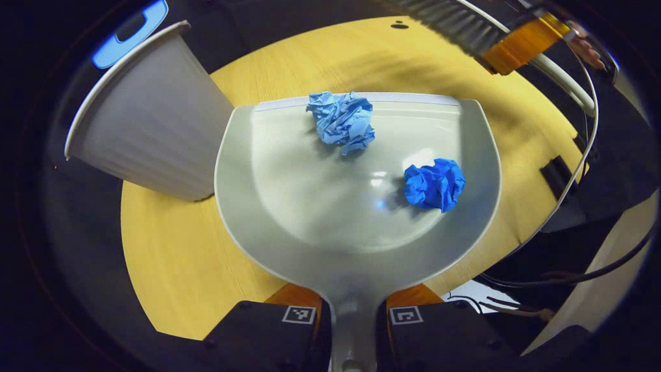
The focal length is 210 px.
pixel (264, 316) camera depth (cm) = 7.3
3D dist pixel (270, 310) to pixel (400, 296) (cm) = 7.0
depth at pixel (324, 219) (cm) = 14.4
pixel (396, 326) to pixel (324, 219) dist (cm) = 9.5
